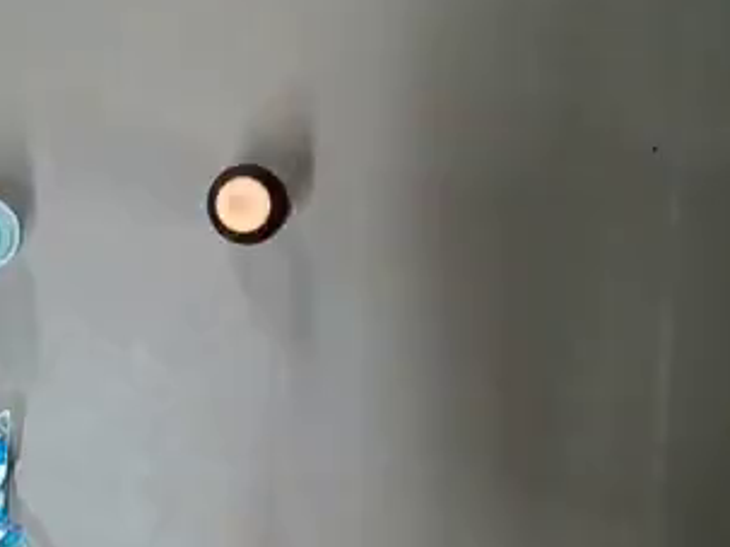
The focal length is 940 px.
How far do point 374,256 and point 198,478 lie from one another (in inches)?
7.16

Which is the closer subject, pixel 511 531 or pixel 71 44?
pixel 71 44

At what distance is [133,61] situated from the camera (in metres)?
0.574

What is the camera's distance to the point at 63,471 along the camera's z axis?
586mm

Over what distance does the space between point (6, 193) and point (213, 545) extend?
10.26 inches

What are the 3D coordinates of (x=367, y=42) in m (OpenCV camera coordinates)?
(0.000, -0.141, 0.584)

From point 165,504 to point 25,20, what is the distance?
31.6 cm

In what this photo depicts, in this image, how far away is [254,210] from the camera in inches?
19.30

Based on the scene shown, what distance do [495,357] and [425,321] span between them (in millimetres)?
51

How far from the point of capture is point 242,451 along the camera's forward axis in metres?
0.594

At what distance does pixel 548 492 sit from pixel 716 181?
22.4 centimetres

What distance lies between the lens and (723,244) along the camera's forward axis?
60.8cm

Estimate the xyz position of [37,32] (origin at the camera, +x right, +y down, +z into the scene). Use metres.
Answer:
(-0.201, -0.147, 0.569)

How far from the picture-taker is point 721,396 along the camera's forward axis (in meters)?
0.614

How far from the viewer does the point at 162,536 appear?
593 millimetres

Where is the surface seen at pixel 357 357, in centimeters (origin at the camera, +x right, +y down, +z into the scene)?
(-0.5, 5.4, 59.5)

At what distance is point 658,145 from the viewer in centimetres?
60.1

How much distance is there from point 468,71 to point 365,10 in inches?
2.89

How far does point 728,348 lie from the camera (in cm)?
61.2
